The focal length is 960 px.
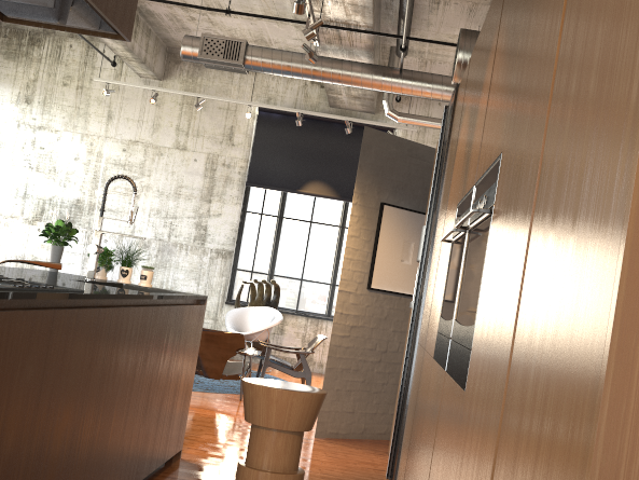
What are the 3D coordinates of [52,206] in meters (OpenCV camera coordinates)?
(-4.72, -0.59, 17.18)

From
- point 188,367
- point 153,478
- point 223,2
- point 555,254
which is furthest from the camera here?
point 223,2

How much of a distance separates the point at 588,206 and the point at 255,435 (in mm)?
3107

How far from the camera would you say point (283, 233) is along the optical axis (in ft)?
55.8

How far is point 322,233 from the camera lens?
16969 millimetres

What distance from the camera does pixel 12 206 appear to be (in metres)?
17.2

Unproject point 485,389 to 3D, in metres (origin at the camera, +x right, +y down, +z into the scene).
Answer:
(0.45, 0.41, 2.58)

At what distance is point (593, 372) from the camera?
4.54 ft

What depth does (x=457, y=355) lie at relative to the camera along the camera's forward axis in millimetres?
3550

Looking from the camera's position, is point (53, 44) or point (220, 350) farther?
point (53, 44)

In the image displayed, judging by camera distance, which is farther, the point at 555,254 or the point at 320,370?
the point at 320,370

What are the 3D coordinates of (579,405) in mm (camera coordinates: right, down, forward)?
(397, 252, 1439)

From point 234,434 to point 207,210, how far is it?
857cm

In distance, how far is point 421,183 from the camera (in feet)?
33.0

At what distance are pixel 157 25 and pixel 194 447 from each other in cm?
954

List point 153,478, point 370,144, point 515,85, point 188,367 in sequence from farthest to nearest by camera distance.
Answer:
point 370,144
point 188,367
point 153,478
point 515,85

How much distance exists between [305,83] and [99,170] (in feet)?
13.0

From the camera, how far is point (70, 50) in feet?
56.9

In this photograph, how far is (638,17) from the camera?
1.46 metres

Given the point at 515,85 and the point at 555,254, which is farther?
the point at 515,85

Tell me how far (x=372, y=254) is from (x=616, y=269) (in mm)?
8346

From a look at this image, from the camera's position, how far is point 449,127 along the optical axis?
6.70 metres

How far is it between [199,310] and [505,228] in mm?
4724
